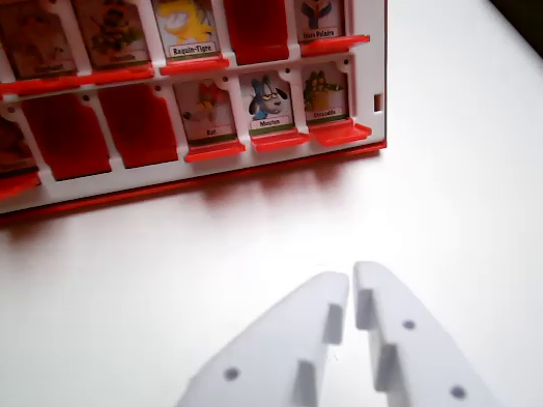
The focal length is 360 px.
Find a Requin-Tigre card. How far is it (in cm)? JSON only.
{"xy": [187, 29], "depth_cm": 16.5}
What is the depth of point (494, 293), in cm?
19.3
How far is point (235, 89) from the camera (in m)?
0.18
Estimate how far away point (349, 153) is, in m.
0.21
